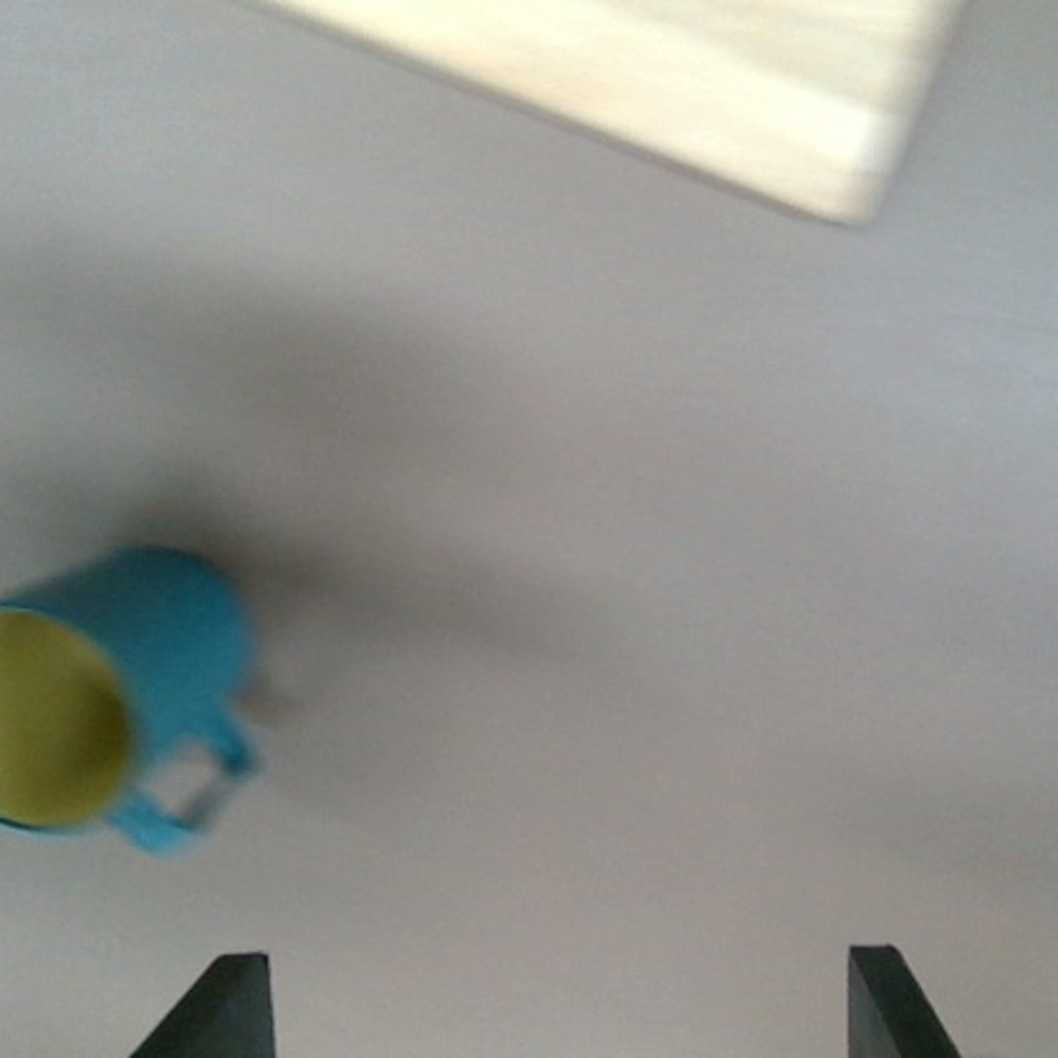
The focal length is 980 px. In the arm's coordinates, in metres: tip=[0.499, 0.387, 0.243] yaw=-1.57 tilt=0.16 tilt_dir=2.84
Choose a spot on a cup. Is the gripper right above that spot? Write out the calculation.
Cup: pixel (51, 693)
Spot straight below the gripper: (623, 596)
Error right in the image ≈ -0.205 m
Error up in the image ≈ -0.021 m
Image right, in the arm's axes = (cos(yaw), sin(yaw)) = (cos(-1.57), sin(-1.57)) = (0.001, -1.000)
Image up, in the arm's axes = (-sin(yaw), cos(yaw)) = (1.000, 0.001)
Move = error right × image right + error up × image up = -0.205 × (0.001, -1.000) + (-0.021) × (1.000, 0.001) = (-0.021, 0.205) m
New position = tip + move = (0.499, 0.387) + (-0.021, 0.205) = (0.478, 0.592) m
Length of the move = √((-0.021)² + 0.205²) = 0.206 m
Lined up (within 0.02 m)? 0.206 ≥ 0.02, so no
